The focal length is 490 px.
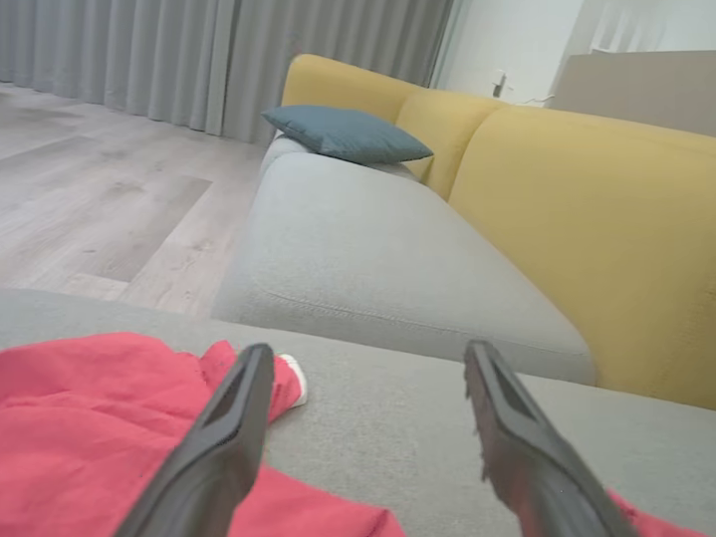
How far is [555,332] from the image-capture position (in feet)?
2.38

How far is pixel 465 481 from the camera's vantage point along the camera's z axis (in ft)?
0.99

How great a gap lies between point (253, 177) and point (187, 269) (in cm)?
136.4

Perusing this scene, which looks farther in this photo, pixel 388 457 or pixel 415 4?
pixel 415 4

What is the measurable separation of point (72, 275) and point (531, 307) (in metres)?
1.06

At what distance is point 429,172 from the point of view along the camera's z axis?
6.223 feet

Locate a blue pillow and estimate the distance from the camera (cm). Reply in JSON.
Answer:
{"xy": [345, 135], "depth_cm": 167.4}

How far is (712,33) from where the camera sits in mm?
1484

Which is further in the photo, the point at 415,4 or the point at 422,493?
the point at 415,4

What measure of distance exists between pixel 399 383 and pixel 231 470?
0.34 m

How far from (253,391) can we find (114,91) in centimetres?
395.2

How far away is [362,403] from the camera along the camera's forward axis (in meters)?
0.36

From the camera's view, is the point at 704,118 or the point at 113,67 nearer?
the point at 704,118

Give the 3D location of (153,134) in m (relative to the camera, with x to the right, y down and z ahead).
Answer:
(-1.240, -0.815, 3.059)

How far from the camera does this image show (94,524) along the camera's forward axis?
0.639 feet

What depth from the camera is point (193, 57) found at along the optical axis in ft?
11.31

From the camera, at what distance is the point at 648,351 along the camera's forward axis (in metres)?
0.69

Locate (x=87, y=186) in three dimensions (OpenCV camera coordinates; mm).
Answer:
(-1003, -301, 1841)
